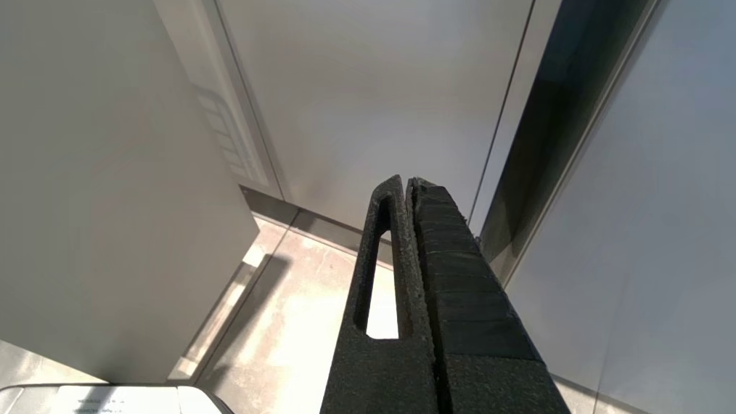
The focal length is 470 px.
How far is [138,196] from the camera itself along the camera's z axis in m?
0.493

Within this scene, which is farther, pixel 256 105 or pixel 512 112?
pixel 256 105

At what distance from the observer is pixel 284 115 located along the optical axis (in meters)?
0.609

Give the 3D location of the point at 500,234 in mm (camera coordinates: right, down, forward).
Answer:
(179, 37, 627)

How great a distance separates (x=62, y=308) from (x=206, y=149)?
0.234 meters

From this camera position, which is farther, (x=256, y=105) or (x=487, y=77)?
(x=256, y=105)

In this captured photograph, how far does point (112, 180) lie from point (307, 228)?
18.74 inches

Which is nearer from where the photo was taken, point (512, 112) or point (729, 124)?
point (729, 124)

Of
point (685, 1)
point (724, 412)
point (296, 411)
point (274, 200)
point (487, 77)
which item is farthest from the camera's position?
point (274, 200)

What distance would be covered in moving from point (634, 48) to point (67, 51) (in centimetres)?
40.7

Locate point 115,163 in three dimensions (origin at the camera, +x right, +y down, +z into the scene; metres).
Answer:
(-0.244, -0.042, 0.448)

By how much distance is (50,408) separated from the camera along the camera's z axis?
51.0cm

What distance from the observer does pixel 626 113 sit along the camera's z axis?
11.93 inches

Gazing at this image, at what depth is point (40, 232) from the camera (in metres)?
0.396

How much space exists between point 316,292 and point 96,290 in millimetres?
415

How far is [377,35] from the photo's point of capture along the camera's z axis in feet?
1.437

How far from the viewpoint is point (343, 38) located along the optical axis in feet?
1.497

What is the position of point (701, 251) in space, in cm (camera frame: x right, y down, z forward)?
(26.9, 3.6, 36.8)

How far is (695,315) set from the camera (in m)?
0.440

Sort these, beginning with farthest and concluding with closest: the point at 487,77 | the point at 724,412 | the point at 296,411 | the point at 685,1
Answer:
1. the point at 296,411
2. the point at 724,412
3. the point at 487,77
4. the point at 685,1

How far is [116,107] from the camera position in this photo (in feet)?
1.399

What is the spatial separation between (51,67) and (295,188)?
0.433m

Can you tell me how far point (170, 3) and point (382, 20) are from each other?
257 millimetres
